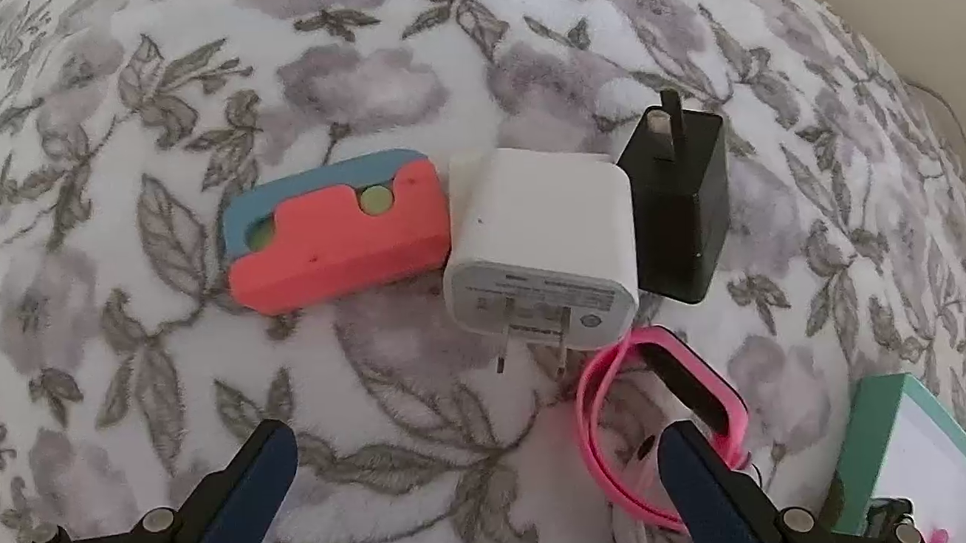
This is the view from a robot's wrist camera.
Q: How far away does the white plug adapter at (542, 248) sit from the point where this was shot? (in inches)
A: Roughly 3.7 in.
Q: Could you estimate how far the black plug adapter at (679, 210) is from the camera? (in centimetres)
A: Roughly 11.4 cm.
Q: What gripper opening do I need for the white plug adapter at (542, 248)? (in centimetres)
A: Roughly 4.0 cm.
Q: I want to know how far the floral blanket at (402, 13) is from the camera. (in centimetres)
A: Roughly 17.1 cm.
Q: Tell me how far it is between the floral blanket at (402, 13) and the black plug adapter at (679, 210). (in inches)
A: Roughly 5.8 in.
